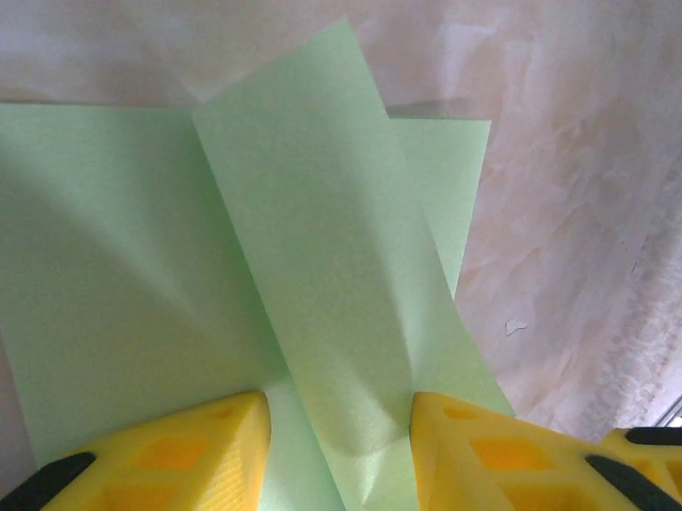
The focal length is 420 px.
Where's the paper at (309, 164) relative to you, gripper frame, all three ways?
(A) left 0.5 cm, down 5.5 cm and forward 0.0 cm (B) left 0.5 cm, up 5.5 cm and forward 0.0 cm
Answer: B
